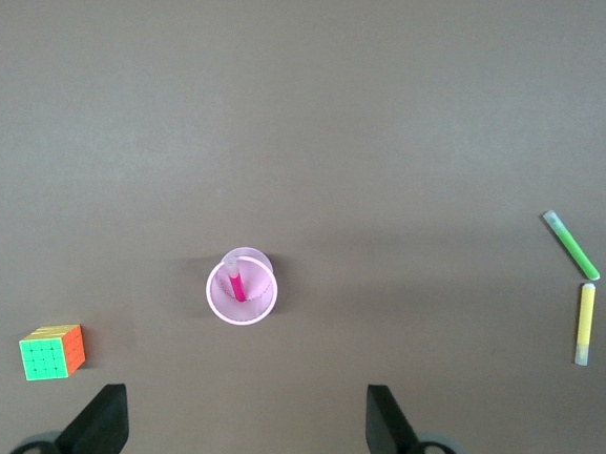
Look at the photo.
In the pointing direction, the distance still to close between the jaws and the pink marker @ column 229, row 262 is 341 millimeters.
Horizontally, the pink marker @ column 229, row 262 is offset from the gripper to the left.
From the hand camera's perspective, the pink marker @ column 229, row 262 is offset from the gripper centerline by 26 millimeters up.
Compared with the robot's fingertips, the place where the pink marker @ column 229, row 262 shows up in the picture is higher.
